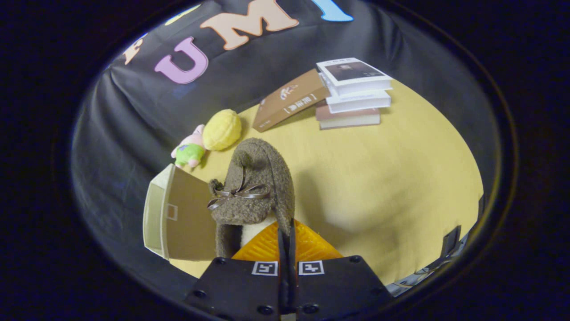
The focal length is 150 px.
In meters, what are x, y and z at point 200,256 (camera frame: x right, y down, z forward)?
(-0.214, 0.251, 0.236)

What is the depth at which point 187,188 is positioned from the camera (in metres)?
0.307

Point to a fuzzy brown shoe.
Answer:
(254, 187)

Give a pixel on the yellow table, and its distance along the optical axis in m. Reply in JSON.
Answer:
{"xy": [392, 178], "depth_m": 0.253}

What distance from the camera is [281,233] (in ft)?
0.371

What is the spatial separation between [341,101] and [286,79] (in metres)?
0.459

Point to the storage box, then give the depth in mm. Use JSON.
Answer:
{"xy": [178, 218], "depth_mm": 240}

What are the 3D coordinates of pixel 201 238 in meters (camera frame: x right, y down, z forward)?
(-0.219, 0.207, 0.274)

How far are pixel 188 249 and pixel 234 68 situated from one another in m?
0.809

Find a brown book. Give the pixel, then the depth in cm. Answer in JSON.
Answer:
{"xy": [289, 104], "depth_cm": 36.9}

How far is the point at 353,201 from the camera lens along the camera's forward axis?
0.881 ft

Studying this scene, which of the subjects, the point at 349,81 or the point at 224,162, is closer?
the point at 349,81

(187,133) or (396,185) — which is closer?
(396,185)

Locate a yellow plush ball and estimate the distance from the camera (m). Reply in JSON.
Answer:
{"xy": [221, 129], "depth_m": 0.442}

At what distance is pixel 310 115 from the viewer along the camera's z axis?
1.389ft

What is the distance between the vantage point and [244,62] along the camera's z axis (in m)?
0.492

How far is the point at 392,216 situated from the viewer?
0.716 feet

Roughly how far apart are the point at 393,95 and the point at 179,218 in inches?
28.73

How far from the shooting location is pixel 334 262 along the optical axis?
0.208 feet

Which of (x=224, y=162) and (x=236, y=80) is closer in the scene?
(x=224, y=162)

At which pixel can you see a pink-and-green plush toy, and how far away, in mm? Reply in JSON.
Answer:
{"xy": [189, 151], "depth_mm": 485}

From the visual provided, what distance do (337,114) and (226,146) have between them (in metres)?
0.387

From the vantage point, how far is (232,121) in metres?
0.461
